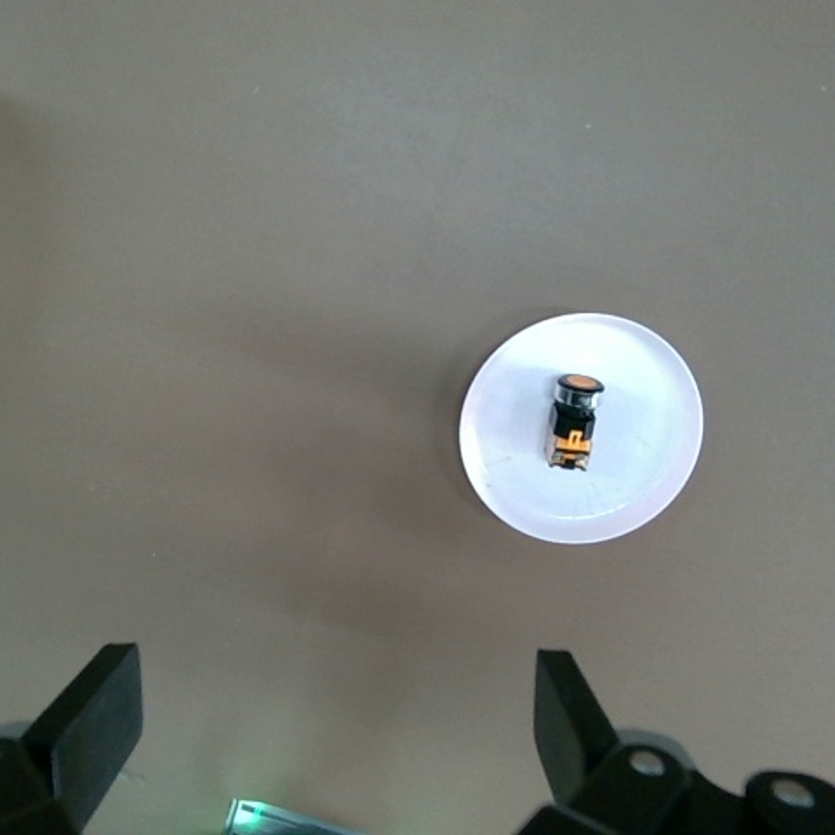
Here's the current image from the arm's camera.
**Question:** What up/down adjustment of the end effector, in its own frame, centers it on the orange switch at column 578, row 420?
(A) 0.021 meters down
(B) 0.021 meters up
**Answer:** B

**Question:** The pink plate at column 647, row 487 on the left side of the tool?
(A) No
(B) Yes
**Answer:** A

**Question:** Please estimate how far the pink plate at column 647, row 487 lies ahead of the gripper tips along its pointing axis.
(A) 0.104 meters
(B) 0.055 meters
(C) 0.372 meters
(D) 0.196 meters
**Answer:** C

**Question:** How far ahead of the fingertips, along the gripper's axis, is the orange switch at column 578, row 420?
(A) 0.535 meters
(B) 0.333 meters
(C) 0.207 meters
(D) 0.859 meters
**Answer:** B

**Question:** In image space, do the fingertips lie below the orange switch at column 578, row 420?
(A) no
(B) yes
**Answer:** B

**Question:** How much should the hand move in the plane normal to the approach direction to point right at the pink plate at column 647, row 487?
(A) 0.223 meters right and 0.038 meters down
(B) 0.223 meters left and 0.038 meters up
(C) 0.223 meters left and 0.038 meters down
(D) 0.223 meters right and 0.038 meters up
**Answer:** A

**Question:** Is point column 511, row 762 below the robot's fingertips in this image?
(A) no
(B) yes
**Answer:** B

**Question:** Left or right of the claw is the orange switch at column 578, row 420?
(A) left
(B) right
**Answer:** B

